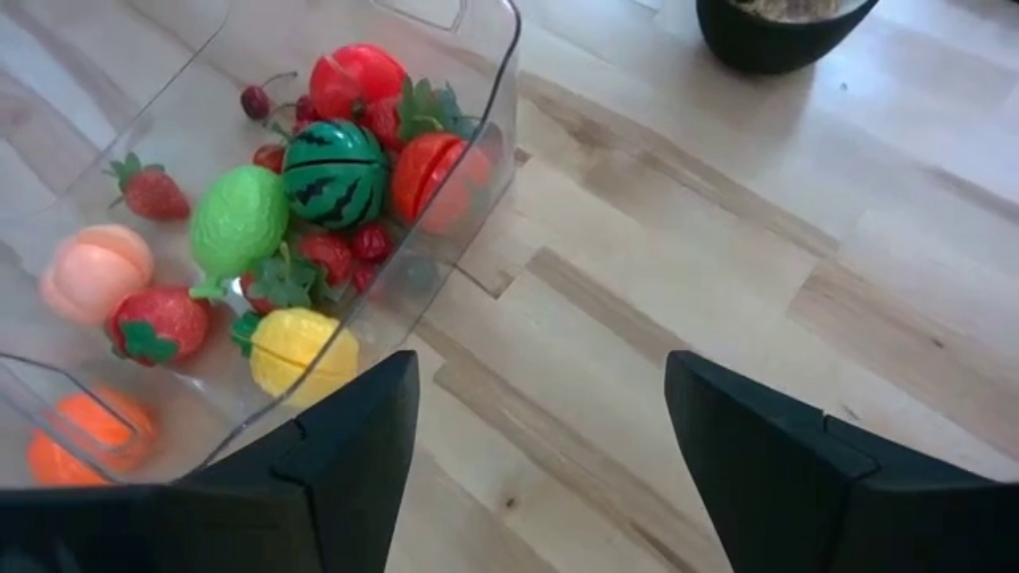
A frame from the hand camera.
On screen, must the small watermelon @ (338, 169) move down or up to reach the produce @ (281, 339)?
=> down
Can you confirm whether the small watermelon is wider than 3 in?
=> No
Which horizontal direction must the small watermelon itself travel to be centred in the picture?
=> right
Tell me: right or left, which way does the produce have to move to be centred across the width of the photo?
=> right
